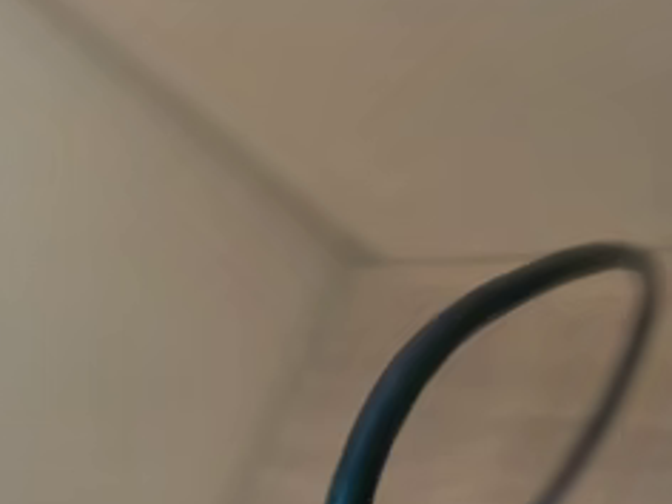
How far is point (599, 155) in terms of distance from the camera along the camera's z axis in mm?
739

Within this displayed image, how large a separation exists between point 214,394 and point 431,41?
57.5cm

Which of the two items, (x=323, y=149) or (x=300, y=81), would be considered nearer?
(x=300, y=81)

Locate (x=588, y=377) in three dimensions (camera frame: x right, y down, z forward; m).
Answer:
(0.217, 0.108, 0.793)

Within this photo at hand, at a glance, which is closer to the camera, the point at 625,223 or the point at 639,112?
the point at 639,112

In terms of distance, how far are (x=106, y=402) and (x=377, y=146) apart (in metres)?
0.43

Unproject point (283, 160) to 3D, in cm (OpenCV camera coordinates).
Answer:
(-6.0, -10.5, 107.3)

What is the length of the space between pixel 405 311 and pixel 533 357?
0.787 feet

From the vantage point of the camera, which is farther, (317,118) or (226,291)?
(226,291)

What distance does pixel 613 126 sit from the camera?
696 mm

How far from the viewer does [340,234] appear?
1.19 m

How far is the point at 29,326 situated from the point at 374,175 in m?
0.41

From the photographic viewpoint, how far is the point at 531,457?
793 millimetres

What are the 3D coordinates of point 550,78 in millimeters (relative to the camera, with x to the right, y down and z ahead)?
(159, -128, 685)

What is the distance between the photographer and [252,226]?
3.835 feet

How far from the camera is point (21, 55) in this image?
1.03 meters

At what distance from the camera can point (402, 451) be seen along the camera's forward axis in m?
0.93

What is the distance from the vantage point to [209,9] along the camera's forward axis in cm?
84.9

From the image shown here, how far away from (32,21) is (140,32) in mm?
158

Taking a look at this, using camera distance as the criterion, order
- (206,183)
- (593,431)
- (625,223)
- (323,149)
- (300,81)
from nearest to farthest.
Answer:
(593,431) → (625,223) → (300,81) → (323,149) → (206,183)

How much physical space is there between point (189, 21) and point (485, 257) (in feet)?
1.31

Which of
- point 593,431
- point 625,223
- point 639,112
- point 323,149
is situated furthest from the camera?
point 323,149

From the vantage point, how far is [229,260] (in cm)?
115.0
